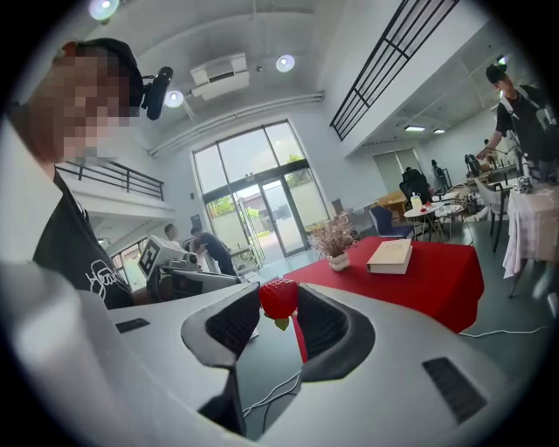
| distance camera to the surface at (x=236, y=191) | 388 centimetres |
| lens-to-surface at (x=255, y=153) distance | 397 centimetres |
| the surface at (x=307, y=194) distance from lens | 402 centimetres |
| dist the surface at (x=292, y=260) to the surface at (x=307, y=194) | 205 centimetres |
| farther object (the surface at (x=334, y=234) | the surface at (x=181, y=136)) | The surface at (x=181, y=136) |
